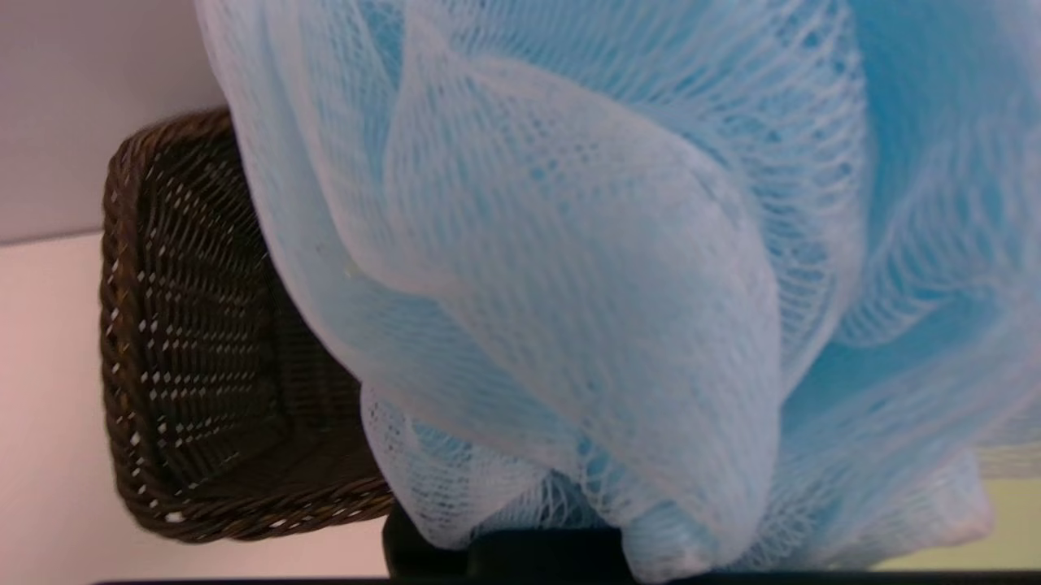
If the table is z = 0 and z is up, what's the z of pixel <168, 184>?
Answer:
0.094 m.
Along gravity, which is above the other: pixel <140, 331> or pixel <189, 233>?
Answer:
Pixel <140, 331>.
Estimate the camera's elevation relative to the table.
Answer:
0.337 m.
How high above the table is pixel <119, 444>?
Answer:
0.107 m.
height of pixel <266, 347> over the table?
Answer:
0.020 m.
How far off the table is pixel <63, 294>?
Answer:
0.000 m.
